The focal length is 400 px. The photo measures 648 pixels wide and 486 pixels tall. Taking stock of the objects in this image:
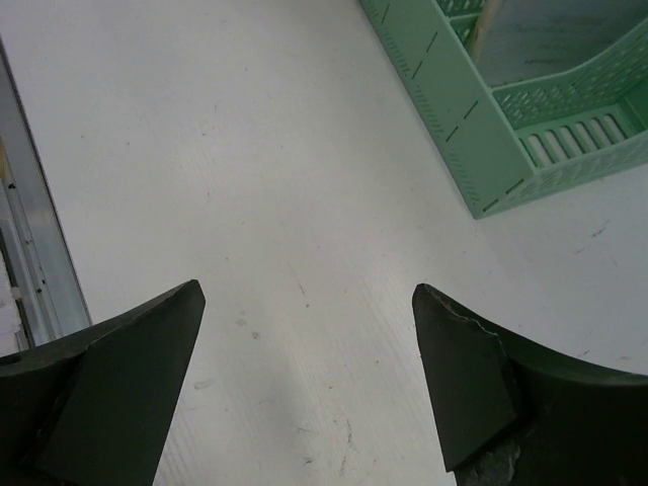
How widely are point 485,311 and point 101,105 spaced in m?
0.395

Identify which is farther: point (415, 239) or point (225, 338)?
point (415, 239)

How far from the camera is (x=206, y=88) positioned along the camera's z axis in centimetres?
38.4

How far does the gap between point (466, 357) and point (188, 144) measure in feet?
1.082

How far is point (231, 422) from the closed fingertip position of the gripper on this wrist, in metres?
0.187

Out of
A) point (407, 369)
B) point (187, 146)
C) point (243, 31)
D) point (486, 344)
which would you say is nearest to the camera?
point (486, 344)

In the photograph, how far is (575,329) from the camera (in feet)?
1.200

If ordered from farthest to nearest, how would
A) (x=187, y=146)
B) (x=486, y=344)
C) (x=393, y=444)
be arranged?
(x=187, y=146)
(x=393, y=444)
(x=486, y=344)

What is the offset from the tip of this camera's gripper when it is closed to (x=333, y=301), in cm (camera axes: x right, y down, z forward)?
(1.4, 2.7, 18.4)

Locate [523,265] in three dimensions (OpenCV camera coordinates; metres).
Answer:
(0.192, 0.016, 0.380)

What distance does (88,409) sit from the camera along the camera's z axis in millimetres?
80

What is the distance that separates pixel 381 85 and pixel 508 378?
1.329 ft

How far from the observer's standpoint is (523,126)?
17.06 inches

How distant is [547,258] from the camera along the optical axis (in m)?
0.387

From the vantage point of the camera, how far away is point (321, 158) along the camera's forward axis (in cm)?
38.1

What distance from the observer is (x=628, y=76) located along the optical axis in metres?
0.416

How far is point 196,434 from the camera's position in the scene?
11.07 inches

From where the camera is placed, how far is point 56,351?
8.3 centimetres

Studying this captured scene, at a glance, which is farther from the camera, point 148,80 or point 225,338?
point 148,80

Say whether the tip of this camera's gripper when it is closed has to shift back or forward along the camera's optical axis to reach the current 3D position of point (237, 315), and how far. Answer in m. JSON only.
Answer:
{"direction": "forward", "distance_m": 0.166}

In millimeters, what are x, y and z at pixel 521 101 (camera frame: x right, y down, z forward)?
(189, -141, 376)

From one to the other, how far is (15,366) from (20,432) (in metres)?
0.016

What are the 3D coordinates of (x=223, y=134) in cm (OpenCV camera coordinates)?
(-9.5, -10.7, 37.0)

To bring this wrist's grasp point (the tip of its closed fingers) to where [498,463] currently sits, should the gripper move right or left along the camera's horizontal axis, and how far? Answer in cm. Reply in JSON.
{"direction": "right", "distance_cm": 4.2}

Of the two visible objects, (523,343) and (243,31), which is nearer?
(523,343)

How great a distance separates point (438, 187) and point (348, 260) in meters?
0.125

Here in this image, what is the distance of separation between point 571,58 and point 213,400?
53.0 centimetres
